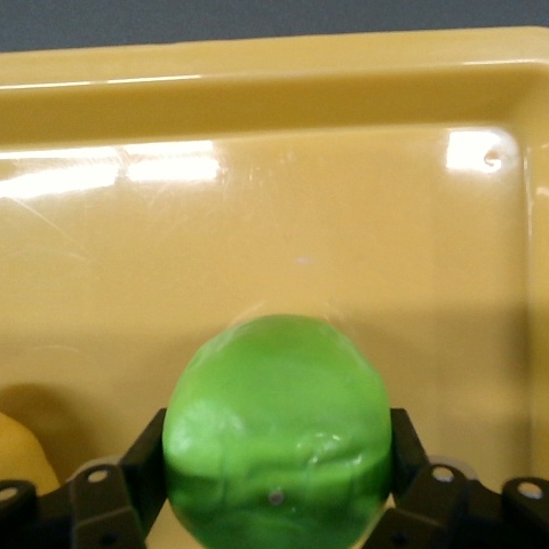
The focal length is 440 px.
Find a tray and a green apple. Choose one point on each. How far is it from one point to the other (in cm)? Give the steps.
Tray: at (418, 189), depth ≈ 18.1 cm
Green apple: at (278, 431), depth ≈ 11.1 cm
Gap across the image ≈ 9.2 cm
Depth gap = 18.1 − 11.1 = 7.0 cm
Total distance = √(gap across the image² + depth gap²) = √(9.2² + 7.0²) = 11.6 cm
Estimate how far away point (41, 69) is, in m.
0.15
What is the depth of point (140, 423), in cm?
18.7
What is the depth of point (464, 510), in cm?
10.1
